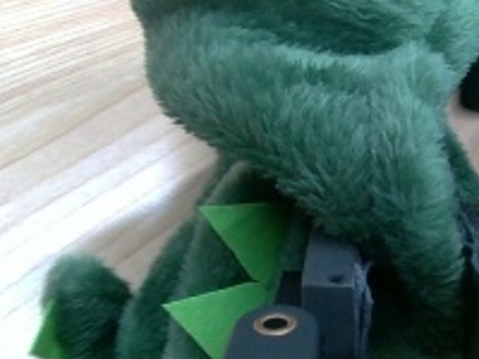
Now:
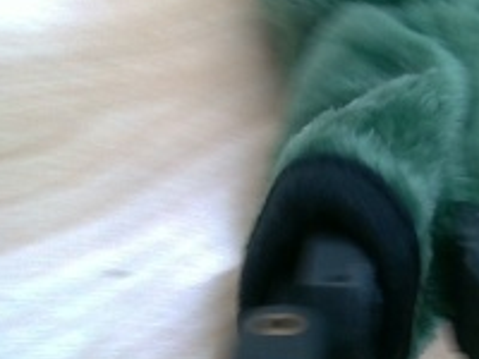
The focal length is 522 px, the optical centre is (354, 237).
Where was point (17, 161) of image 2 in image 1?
out of view
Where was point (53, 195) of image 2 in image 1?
out of view
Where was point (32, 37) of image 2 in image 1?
out of view
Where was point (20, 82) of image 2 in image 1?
out of view
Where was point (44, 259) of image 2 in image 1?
out of view
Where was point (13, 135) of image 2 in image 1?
out of view
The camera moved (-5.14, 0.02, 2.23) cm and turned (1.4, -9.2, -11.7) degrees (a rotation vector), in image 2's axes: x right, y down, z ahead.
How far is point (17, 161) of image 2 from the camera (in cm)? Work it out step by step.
In image 1: out of view, so can't triangulate
Estimated depth: about 10.5 cm
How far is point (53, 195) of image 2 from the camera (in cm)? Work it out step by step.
In image 1: out of view, so can't triangulate
Estimated depth: about 10.6 cm
